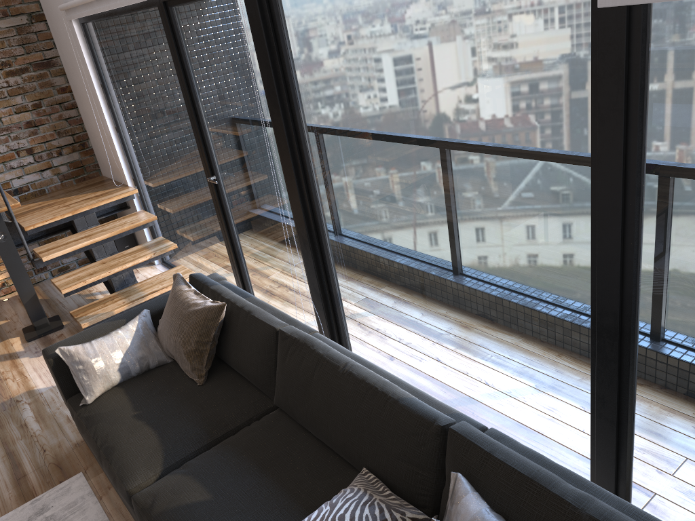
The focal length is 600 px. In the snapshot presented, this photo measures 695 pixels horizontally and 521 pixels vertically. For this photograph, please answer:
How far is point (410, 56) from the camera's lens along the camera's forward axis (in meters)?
2.05

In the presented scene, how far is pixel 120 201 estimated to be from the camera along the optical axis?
16.0 feet

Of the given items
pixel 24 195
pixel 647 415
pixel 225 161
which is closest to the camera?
pixel 647 415

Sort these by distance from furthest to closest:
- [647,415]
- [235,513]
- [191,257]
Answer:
[191,257] > [235,513] > [647,415]

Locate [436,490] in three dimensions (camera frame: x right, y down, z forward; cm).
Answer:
(28, 69, 189)

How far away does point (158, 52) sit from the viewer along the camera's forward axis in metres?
3.63

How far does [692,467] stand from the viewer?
181cm

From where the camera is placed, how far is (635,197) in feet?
5.22

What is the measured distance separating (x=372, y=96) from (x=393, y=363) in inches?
51.3

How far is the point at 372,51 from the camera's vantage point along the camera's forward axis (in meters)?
2.19

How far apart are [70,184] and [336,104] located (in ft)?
12.4

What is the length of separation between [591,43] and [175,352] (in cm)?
224

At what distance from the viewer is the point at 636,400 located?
1.88m

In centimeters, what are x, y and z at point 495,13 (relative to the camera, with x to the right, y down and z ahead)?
(42, -74, 172)

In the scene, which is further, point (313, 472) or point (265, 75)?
point (265, 75)

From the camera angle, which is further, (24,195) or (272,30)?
(24,195)

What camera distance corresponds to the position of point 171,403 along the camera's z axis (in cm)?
274

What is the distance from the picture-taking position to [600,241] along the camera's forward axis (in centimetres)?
171

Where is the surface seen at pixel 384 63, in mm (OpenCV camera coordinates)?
(133, -742, 2163)

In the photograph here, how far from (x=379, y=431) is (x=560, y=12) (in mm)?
1371

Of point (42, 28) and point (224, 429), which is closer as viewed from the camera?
point (224, 429)

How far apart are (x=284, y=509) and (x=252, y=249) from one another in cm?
197

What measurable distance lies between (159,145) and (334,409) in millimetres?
2796
